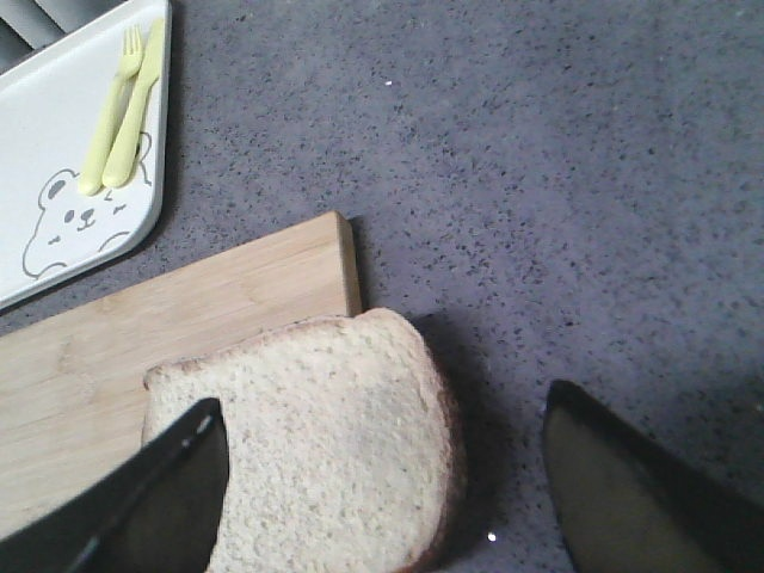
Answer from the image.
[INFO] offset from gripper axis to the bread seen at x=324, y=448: left: 2 centimetres, down: 7 centimetres
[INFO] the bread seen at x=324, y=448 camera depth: 22 centimetres
